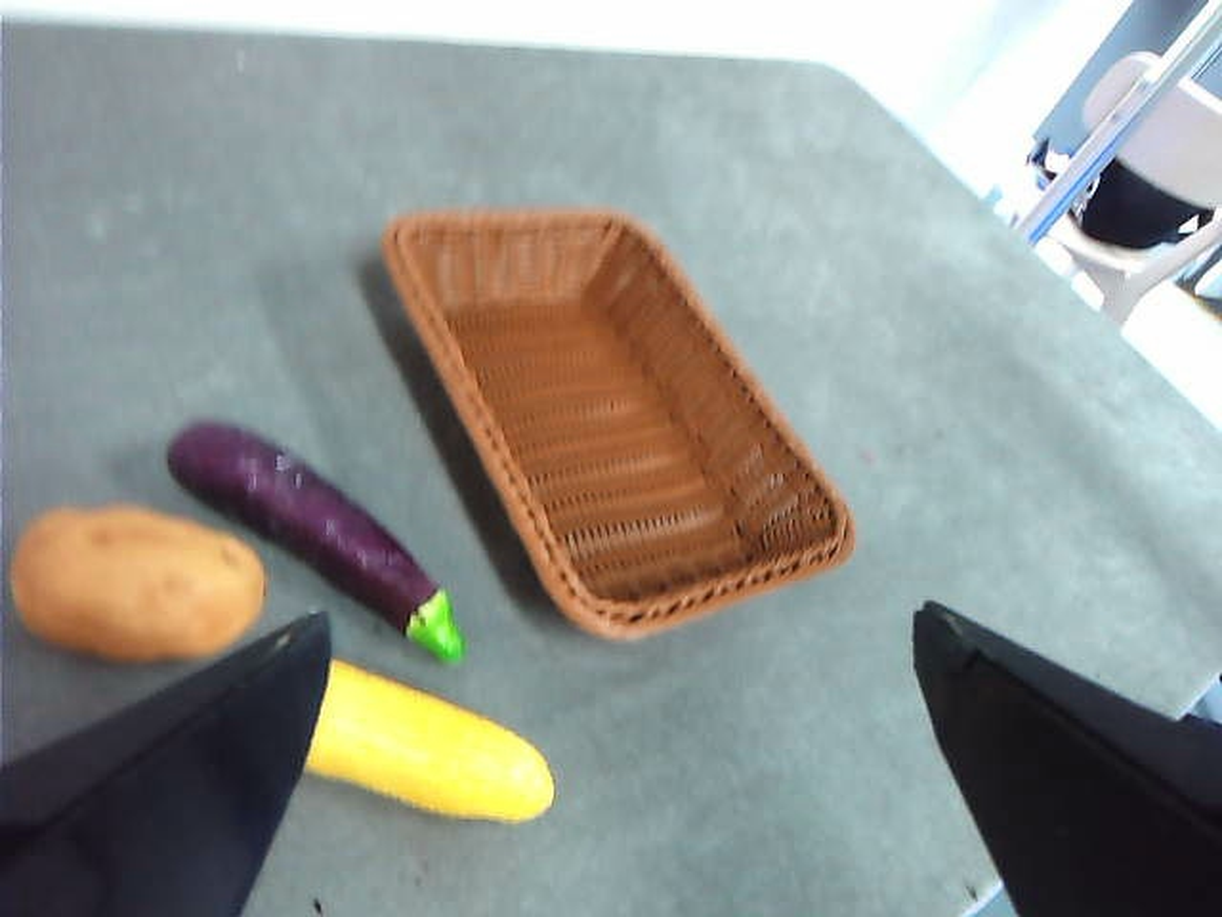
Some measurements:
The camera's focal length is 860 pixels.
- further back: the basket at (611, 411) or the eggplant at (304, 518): basket
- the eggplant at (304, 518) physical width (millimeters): 36
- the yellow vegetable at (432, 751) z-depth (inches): 14
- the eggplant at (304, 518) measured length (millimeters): 153
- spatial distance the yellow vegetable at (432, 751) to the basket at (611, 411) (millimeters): 269
